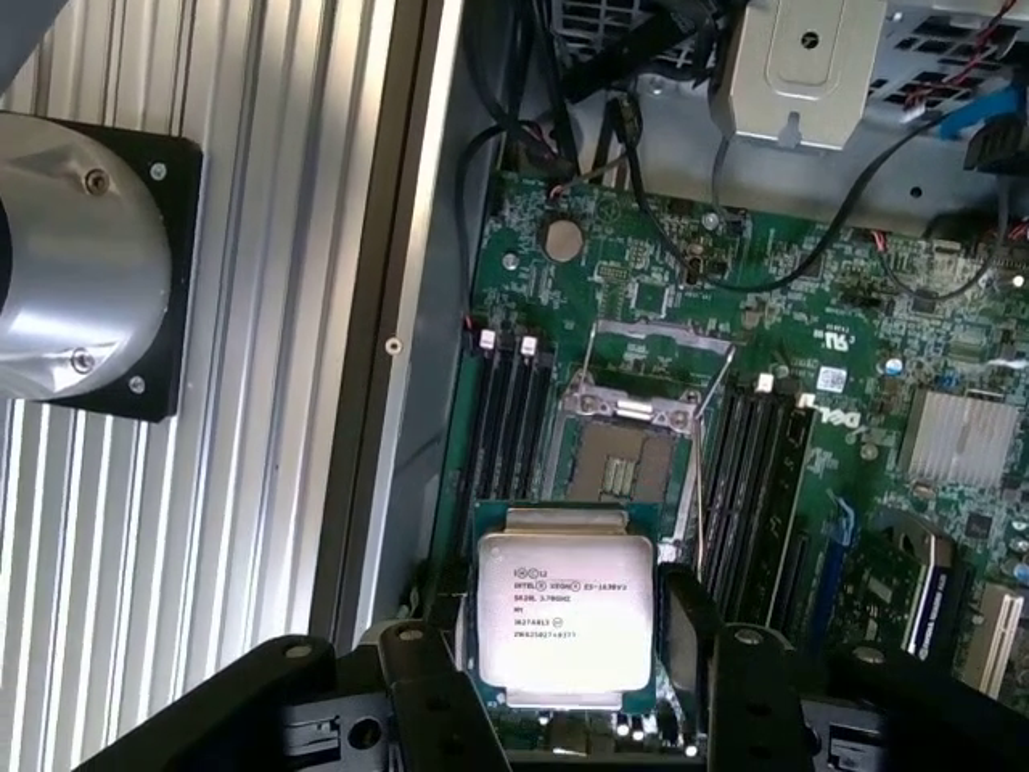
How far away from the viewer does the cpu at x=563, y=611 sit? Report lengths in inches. The camera is 5 in from the cpu at x=563, y=611.
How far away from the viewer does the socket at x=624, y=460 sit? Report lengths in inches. The camera is 13 in from the socket at x=624, y=460.
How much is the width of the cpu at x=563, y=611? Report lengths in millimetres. About 39 mm, judging by the image.
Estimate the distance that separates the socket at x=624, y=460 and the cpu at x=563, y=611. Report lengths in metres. roughly 0.19 m
